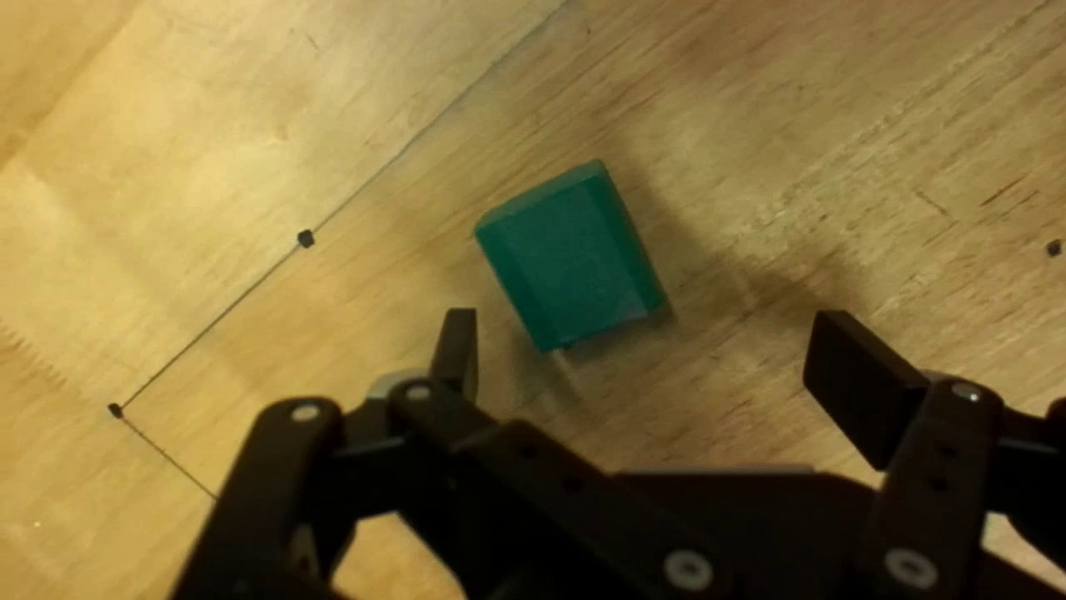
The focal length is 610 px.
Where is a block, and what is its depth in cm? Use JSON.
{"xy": [575, 254], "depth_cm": 14.9}
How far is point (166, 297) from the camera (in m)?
0.197
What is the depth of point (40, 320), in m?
0.203
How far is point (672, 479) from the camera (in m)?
0.094
